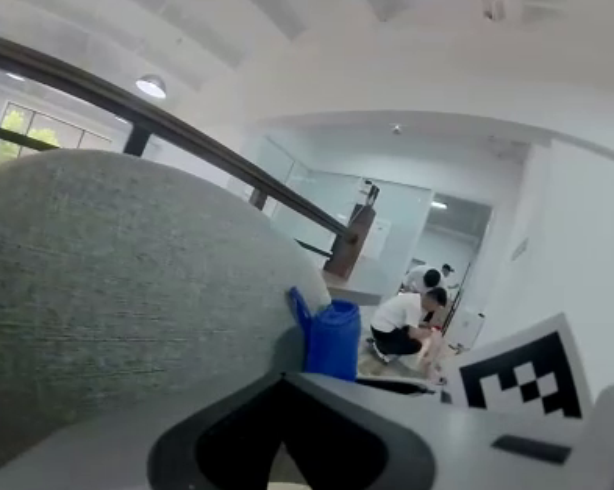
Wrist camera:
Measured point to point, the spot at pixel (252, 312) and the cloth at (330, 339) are 0.07 m apart.
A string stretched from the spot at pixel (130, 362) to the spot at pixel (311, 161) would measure 5.08 m.
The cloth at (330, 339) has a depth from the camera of 0.18 m.
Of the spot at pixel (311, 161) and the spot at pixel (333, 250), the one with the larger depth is the spot at pixel (311, 161).
